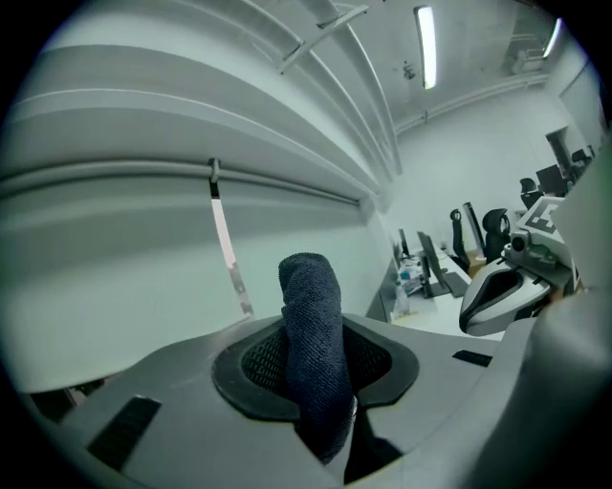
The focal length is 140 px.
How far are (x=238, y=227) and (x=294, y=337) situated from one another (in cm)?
56.7

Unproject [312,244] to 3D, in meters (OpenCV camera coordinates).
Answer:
(0.015, 0.008, 0.871)

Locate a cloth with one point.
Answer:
[312, 324]

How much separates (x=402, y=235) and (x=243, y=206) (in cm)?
203.6

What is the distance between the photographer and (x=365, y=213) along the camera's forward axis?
74.56 inches

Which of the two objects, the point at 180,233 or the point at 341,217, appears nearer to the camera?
the point at 180,233

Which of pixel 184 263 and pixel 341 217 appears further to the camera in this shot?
pixel 341 217

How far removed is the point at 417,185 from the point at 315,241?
8.219ft

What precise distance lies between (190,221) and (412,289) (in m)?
1.333

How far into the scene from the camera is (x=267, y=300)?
0.539 metres

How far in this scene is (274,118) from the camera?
598mm

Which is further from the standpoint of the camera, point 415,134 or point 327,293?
point 415,134

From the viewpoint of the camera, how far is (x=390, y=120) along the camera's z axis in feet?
2.697

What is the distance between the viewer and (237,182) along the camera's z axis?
2.000 feet

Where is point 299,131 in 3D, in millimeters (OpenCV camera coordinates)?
(-60, -675, 739)

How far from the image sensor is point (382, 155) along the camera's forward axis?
1320 mm

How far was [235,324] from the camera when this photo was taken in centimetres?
41.9

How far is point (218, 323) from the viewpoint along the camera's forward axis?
1.250 ft
